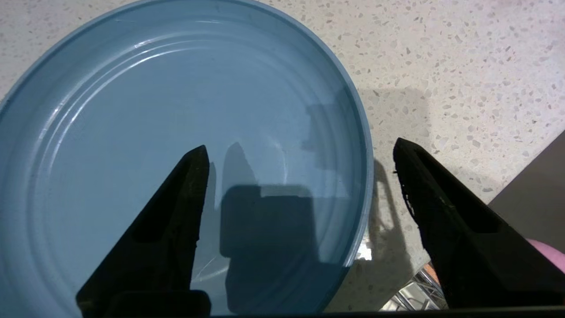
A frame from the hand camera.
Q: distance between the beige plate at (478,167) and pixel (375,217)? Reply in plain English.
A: No beige plate in view, so I can't say.
Q: how far apart pixel (228,150) and the light-blue plate at (176,132)
Reply in plain English.
A: Going straight from pixel (228,150) to the light-blue plate at (176,132) covers 1.3 inches.
